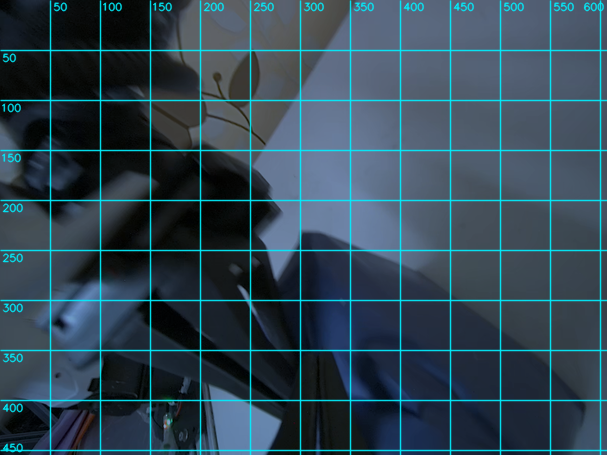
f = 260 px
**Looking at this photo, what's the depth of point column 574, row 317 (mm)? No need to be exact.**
158 millimetres

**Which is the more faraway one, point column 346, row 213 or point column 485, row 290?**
Point column 346, row 213

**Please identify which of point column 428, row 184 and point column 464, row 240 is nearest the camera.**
Point column 464, row 240

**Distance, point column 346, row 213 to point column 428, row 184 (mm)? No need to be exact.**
102 millimetres

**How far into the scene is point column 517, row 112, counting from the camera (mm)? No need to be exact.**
224 millimetres

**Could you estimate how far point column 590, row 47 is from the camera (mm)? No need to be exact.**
200 millimetres

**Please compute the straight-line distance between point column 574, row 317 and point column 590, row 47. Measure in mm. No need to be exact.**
210 millimetres

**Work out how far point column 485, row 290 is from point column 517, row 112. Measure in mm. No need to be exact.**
157 millimetres

